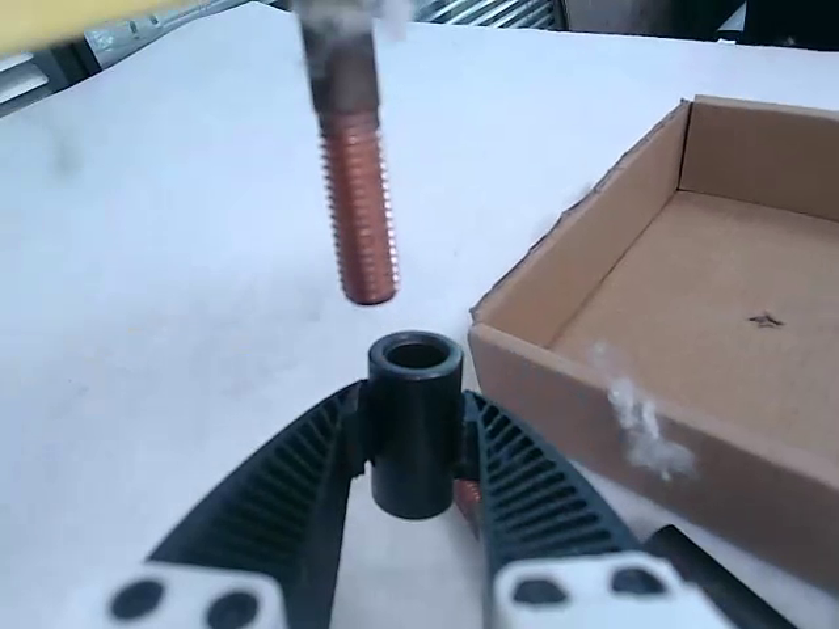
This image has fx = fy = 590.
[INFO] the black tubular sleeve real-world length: 4 cm
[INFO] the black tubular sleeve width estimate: 2 cm
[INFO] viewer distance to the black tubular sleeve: 12 cm
